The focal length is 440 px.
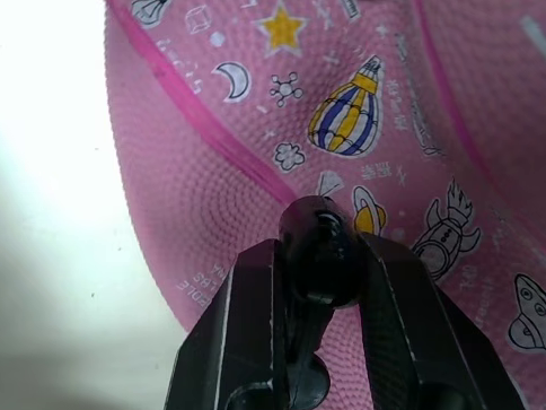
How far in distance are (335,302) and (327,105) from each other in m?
0.044

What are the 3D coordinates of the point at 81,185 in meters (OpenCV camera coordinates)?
(-0.067, -0.007, 0.154)

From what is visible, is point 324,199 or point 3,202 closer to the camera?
point 324,199

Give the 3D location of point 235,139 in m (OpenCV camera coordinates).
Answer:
(-0.009, -0.015, 0.100)

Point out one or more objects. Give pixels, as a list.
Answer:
- needle (320, 252)

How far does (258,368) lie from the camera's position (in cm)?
6.1

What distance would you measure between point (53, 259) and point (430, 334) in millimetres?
132

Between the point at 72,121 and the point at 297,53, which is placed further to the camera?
the point at 72,121

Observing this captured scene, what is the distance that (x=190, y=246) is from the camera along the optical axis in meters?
0.117

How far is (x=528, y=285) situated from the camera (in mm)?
88

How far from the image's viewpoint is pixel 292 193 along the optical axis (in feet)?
0.347

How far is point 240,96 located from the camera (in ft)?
0.318

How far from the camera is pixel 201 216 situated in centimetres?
11.0

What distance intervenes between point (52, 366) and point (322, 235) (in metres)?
0.120

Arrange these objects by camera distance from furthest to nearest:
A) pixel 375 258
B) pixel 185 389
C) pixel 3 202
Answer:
1. pixel 3 202
2. pixel 375 258
3. pixel 185 389

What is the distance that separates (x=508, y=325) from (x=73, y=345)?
0.138m

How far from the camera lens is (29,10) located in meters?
0.151

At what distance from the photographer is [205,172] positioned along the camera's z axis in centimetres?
10.4
